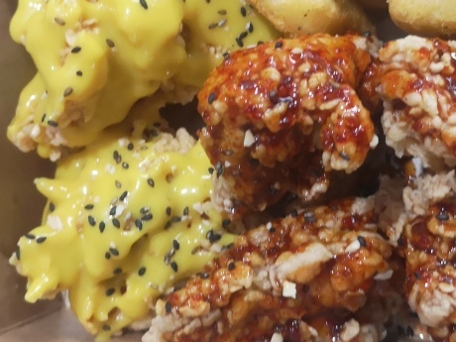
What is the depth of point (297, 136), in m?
0.20
